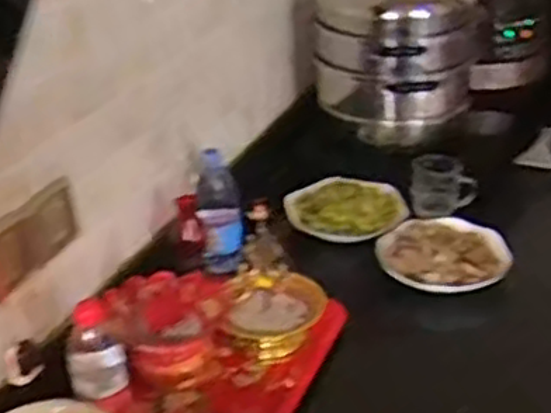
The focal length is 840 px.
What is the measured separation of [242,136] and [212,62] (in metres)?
0.171

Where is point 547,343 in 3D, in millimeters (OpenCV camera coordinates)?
(456, 230, 1434)

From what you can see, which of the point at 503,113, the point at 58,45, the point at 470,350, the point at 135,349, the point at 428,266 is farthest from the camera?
the point at 503,113

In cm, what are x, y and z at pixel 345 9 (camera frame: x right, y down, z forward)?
(12.2, -34.8, 149.8)

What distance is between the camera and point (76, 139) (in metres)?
1.044

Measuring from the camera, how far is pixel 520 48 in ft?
5.793

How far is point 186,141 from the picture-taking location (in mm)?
1312

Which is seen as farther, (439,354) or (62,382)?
(439,354)

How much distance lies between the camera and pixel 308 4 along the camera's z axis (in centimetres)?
152.7

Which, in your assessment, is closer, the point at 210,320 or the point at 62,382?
the point at 62,382

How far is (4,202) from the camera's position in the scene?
3.026ft

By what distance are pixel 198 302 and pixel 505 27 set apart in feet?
3.319

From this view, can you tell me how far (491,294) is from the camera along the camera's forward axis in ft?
4.679

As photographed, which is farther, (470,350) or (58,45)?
(470,350)

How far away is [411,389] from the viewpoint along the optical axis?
144.3cm

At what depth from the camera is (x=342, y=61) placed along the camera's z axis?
154.7 cm

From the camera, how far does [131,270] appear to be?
45.13 inches

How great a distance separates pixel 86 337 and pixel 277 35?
755 mm

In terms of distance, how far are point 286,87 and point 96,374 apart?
77.3 cm

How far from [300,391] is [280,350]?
65mm

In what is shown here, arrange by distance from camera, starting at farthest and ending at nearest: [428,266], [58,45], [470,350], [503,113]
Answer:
[503,113] → [470,350] → [428,266] → [58,45]

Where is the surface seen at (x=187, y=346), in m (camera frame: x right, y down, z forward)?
(-0.112, 0.179, 1.075)

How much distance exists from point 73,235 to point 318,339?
0.361 m
